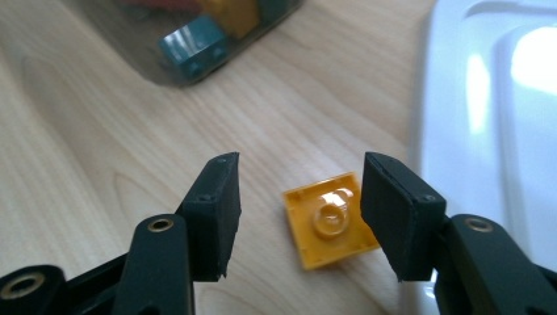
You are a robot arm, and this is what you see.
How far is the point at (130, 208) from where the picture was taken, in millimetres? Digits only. 138
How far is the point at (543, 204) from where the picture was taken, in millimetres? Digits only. 112
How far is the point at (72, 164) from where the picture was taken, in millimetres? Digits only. 152
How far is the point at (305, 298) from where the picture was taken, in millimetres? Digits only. 113
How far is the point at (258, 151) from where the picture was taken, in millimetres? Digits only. 144
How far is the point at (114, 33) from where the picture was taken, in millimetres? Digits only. 195
